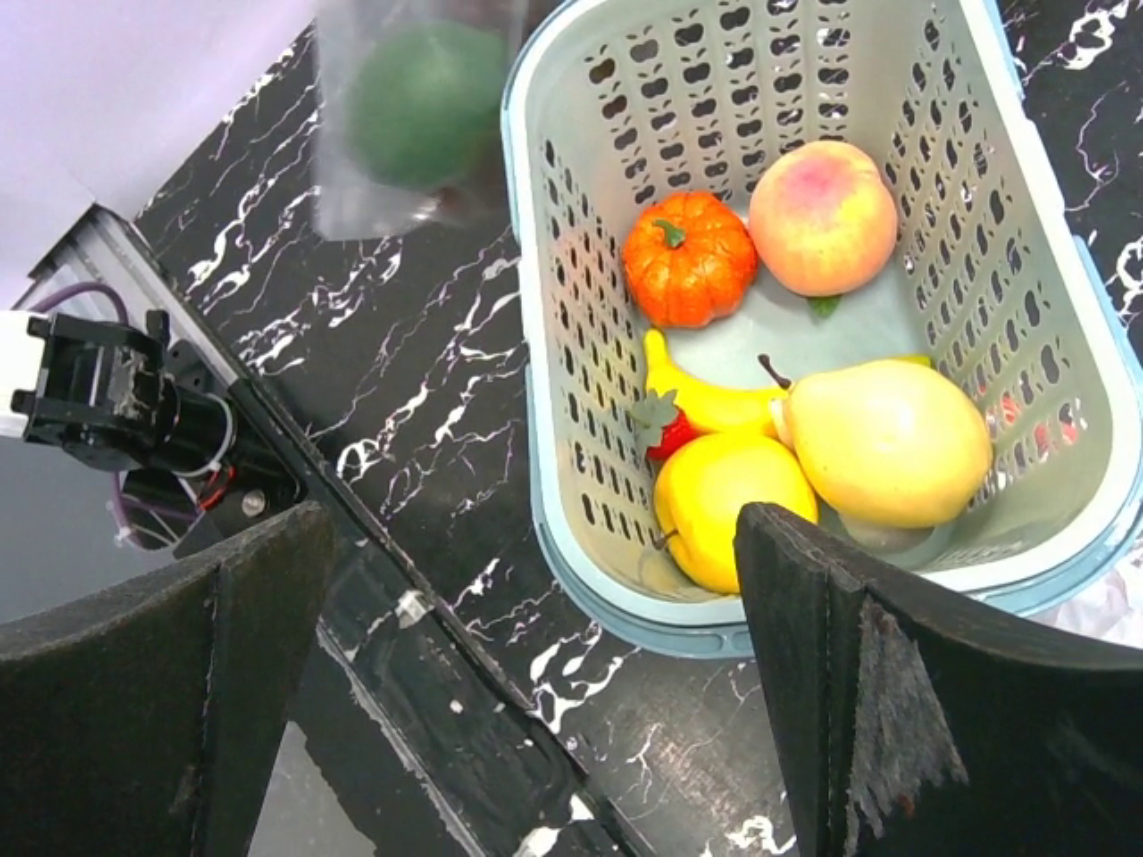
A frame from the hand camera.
How wide should I open the fingers to get around the food seen at (688, 249)?

72 millimetres

camera to the peach distance pls

361 millimetres

Between the food seen at (688, 249) and the bag seen at (434, 177), how far is it?

250 millimetres

Farther one, the bag seen at (434, 177) or the food seen at (688, 249)?

the bag

